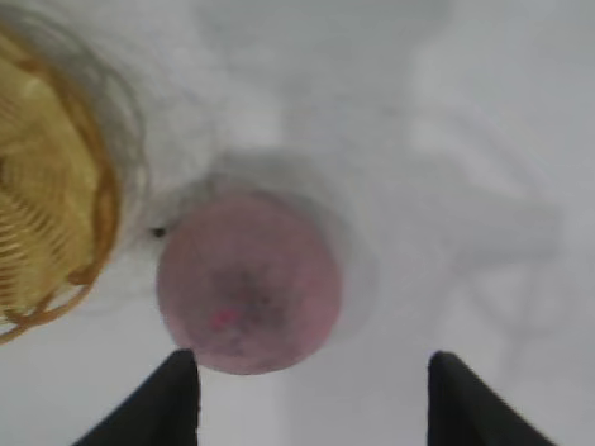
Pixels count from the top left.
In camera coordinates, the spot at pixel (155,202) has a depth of 9.4 in.
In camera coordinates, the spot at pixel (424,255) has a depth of 9.3 in.
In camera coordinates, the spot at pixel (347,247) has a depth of 9.4 in.
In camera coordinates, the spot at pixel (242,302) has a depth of 7.9 in.
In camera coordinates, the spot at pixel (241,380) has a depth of 10.1 in.
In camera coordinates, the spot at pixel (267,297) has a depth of 7.9 in.
